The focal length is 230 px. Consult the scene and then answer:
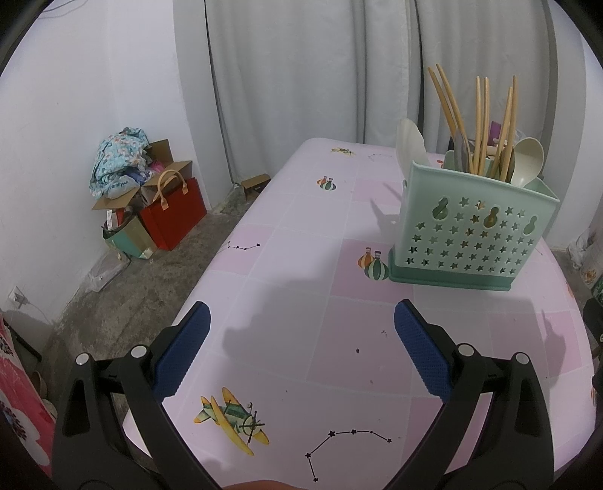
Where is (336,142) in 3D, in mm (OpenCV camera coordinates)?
(99, -287, 639)

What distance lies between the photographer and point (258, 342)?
210mm

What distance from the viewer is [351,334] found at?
211 mm

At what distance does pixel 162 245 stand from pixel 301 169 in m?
0.934

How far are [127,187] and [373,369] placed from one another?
3.991 feet

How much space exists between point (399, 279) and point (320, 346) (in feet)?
0.395

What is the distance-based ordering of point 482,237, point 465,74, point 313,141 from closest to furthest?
point 482,237, point 313,141, point 465,74

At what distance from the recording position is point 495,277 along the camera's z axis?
21.0 centimetres

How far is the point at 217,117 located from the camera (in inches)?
45.98

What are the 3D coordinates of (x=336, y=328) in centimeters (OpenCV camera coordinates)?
(3.3, 8.8, 21.8)

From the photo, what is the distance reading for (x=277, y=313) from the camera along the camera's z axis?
0.236m

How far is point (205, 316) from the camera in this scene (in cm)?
9.8

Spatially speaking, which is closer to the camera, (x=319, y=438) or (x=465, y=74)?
(x=319, y=438)

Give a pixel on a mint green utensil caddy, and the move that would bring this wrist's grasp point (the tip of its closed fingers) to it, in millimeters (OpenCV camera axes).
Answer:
(471, 238), offset (172, -36, 60)

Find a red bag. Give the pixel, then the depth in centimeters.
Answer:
(173, 215), 104.9 centimeters

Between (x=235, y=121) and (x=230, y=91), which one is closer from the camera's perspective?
(x=230, y=91)

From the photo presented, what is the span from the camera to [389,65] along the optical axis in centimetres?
74.8

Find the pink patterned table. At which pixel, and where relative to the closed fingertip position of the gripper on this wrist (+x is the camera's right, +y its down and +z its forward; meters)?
(302,264), offset (-0.001, -0.004, 0.157)

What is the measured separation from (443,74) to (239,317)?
12.69 inches

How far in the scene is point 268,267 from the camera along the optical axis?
28.8cm
